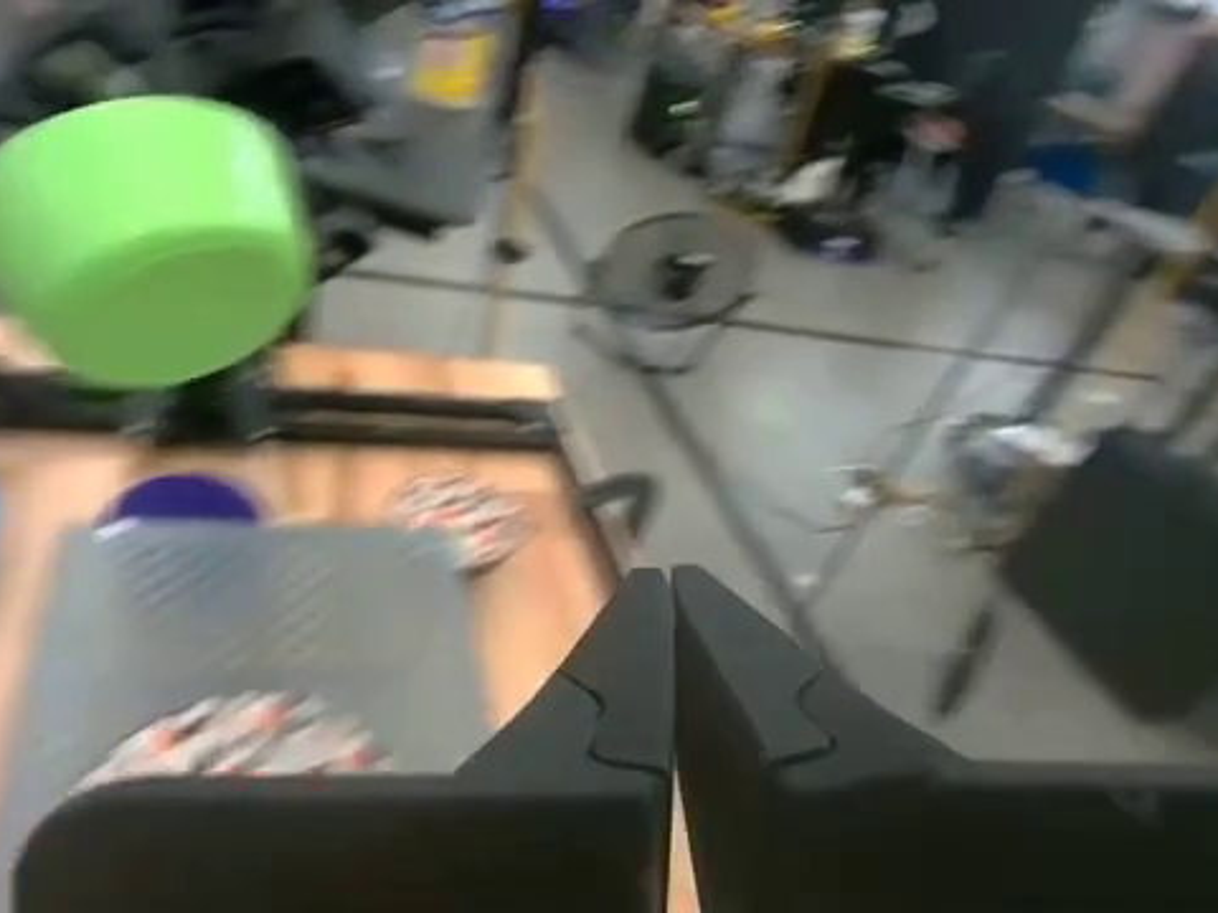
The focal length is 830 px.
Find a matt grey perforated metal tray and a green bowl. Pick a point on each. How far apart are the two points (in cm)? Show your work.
Matt grey perforated metal tray: at (204, 609), depth ≈ 45.6 cm
Green bowl: at (125, 216), depth ≈ 26.6 cm
Offset across the image ≈ 17.4 cm
Depth offset = 45.6 − 26.6 = 19.0 cm
Straight-line distance = √(offset across the image² + depth offset²) = √(17.4² + 19.0²) = 25.8 cm
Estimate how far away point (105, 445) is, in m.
0.744
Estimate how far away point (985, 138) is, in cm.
498.2
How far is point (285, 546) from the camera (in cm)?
51.1
